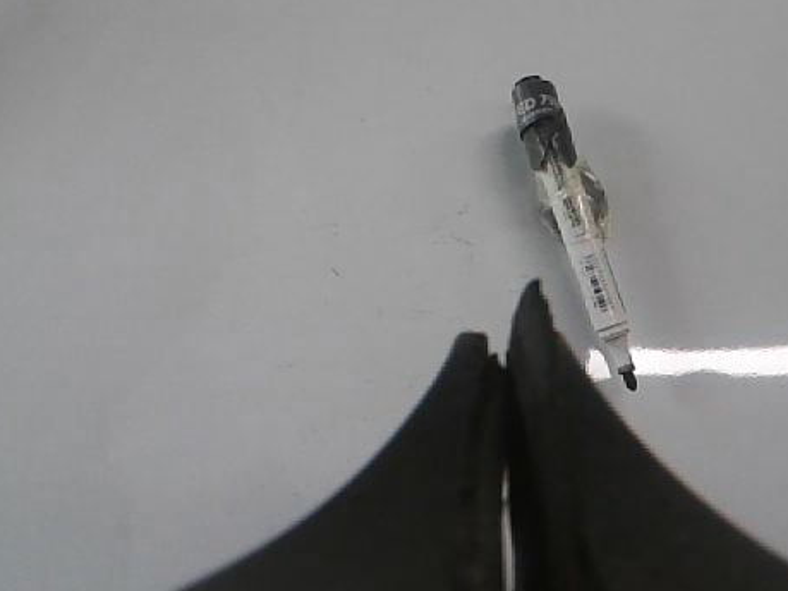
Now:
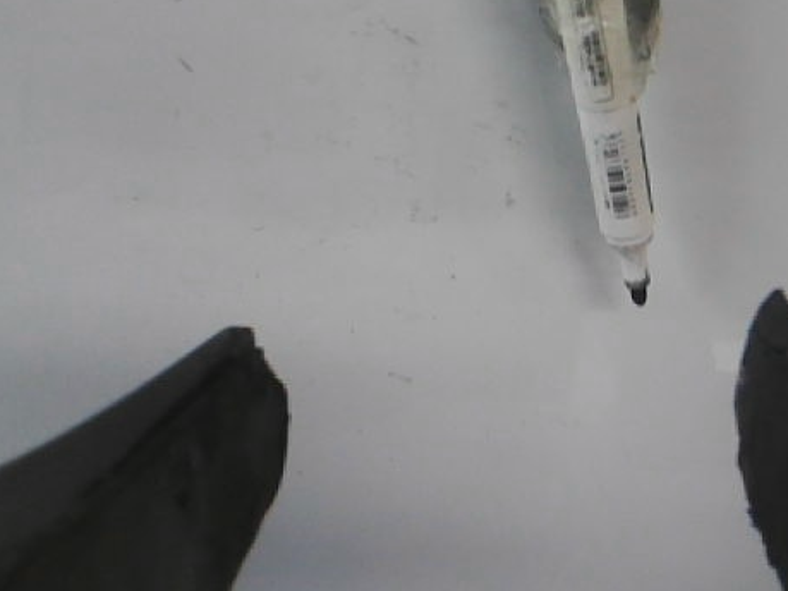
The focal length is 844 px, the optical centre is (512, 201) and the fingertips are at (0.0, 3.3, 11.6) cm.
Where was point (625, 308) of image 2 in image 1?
[624, 393]
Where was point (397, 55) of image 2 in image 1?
[460, 253]
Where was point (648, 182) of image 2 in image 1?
[618, 293]
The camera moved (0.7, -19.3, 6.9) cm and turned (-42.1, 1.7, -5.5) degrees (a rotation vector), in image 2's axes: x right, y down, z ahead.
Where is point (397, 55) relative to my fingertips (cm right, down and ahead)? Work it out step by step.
Match in image 1: (460, 253)
Lens distortion: small
Corrected for the turn = (460, 253) rotated by (42.1, -1.7, 5.5) degrees = (446, -481)
Shift in y = -481 - 55 = -536 px
Pixels from centre = -481 - 201 = -682 px
Depth = (focal length · move down - pixels from centre · move ahead) / shift = (844 · (-19.3) - (-682) · 6.9) / (-536) = (-16289.2 - (-4705.8)) / (-536) = -11583.4 / (-536) = 21.6 cm
Right of the camera = (x - centre x) · depth / focal length = (397 - 512) · 21.6 / 844 = -2.9 cm
Down from the camera = (y - centre y) · depth / focal length = (55 - 201) · 21.6 / 844 = -3.7 cm
Offset = (right, down, depth) - fingertips = (-2.9, -3.7, 21.6) - (0.0, 3.3, 11.6) = (-2.9, -7.0, 10.0) cm
Between the fingers? no
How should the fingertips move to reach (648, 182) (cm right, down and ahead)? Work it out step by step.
Match in image 1: (618, 293)
Lens distortion: small
Corrected for the turn = (618, 293) rotated by (42.1, -1.7, 5.5) degrees = (636, -395)
Shift in y = -395 - 182 = -577 px
Pixels from centre = -395 - 201 = -596 px
Depth = (focal length · move down - pixels from centre · move ahead) / shift = (844 · (-19.3) - (-596) · 6.9) / (-577) = (-16289.2 - (-4112.4)) / (-577) = -12176.8 / (-577) = 21.1 cm
Right of the camera = (x - centre x) · depth / focal length = (648 - 512) · 21.1 / 844 = 3.4 cm
Down from the camera = (y - centre y) · depth / focal length = (182 - 201) · 21.1 / 844 = -0.5 cm
Offset = (right, down, depth) - fingertips = (3.4, -0.5, 21.1) - (0.0, 3.3, 11.6) = (3.4, -3.8, 9.5) cm
Between the fingers? no
